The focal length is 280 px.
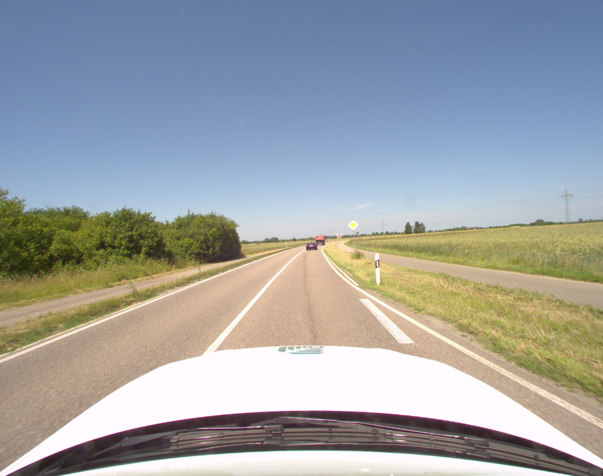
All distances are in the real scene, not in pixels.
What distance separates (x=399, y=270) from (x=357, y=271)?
200cm

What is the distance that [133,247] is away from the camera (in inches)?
919

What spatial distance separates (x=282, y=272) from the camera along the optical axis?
46.6ft

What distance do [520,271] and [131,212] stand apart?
2669 cm

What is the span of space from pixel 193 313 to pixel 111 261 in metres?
18.5

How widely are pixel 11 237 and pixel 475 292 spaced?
76.1 ft

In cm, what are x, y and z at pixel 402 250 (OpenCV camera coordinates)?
(1003, 120, 2847)

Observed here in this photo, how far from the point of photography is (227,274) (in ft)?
45.4

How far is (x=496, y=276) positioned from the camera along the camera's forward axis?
10.3m

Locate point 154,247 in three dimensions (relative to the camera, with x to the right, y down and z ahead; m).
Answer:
(-12.41, 0.79, 23.73)

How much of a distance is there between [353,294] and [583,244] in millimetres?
11765

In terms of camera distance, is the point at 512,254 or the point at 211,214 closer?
the point at 512,254

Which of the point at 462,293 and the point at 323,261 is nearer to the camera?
the point at 462,293

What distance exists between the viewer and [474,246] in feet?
59.0

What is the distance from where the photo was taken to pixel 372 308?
253 inches

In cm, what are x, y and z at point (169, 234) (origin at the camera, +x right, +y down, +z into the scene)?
(-1423, -37, 3016)

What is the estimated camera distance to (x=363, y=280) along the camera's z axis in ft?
34.8

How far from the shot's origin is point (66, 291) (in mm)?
13764

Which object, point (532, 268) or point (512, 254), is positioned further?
point (512, 254)

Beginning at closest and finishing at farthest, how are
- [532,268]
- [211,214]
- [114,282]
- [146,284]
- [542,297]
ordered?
[542,297]
[532,268]
[146,284]
[114,282]
[211,214]

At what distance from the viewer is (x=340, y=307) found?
6453 millimetres

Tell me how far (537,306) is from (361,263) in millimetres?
11448

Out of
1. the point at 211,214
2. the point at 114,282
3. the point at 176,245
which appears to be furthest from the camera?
the point at 211,214
